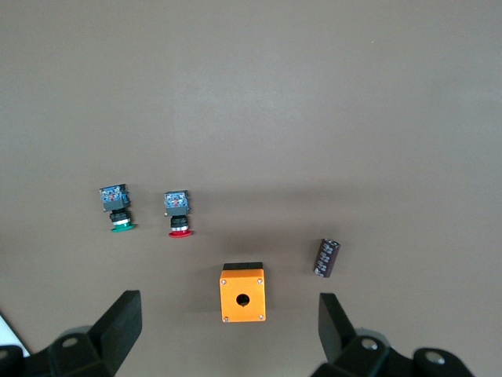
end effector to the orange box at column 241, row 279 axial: 12.5 inches
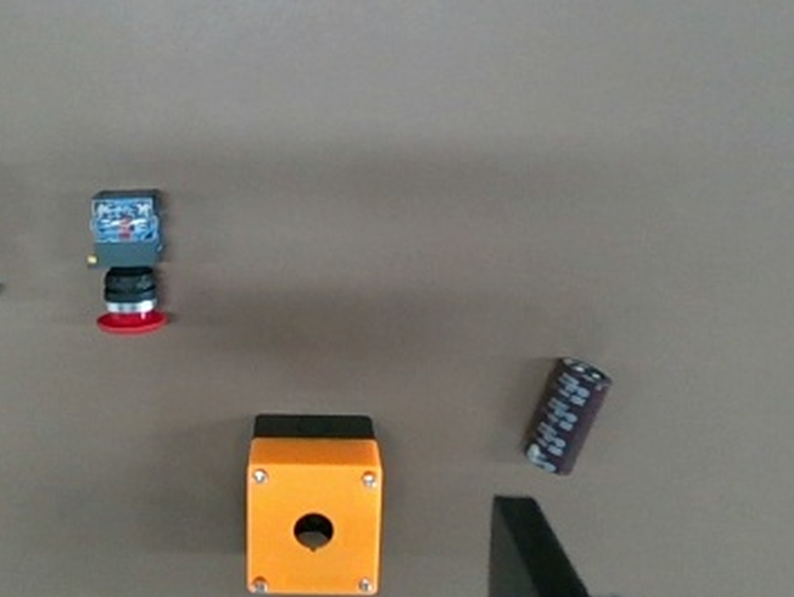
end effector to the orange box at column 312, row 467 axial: 11.5 inches
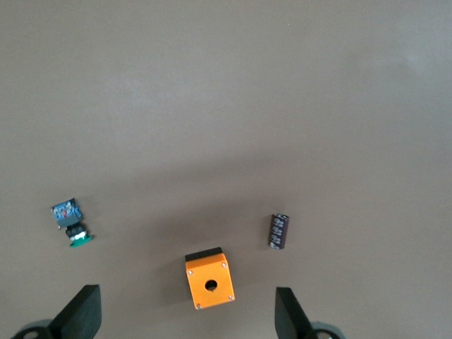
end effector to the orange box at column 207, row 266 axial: 13.2 inches
